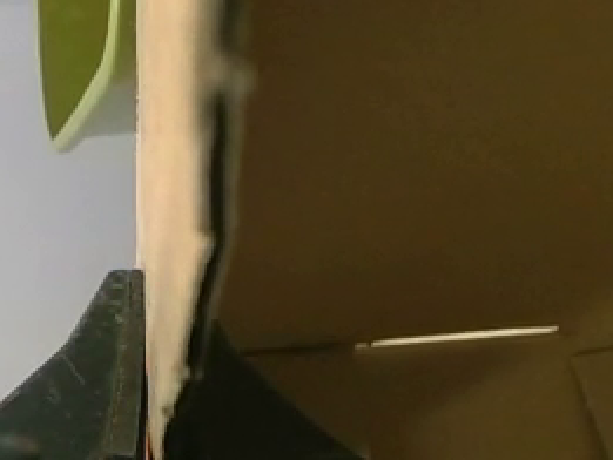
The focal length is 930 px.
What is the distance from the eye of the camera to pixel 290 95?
15.3 cm

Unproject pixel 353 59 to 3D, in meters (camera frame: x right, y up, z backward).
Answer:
(0.007, 0.027, -0.149)

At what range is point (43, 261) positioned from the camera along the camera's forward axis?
2.540 ft

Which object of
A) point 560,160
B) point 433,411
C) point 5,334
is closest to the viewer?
point 560,160

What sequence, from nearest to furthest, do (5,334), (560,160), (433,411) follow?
(560,160) → (433,411) → (5,334)

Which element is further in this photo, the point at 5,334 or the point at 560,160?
the point at 5,334

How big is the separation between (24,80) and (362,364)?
2.198 ft

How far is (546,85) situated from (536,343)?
0.099m

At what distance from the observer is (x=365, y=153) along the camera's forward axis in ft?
0.556

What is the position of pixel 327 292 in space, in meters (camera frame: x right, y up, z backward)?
(0.004, -0.014, -0.210)

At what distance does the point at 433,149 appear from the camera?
0.563ft

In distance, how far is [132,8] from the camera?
0.312 meters

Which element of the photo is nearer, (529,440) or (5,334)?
(529,440)

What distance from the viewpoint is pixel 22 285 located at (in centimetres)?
76.3

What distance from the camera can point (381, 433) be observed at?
9.07 inches

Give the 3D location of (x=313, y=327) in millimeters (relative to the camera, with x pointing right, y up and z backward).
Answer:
(1, -23, -222)

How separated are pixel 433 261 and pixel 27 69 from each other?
70.0 cm

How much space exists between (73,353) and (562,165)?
0.110 m

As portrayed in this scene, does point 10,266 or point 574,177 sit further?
point 10,266

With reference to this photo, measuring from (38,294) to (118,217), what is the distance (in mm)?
99

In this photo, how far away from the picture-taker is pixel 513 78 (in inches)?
6.28

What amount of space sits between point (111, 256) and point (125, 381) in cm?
71.3

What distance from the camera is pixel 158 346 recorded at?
0.108 meters
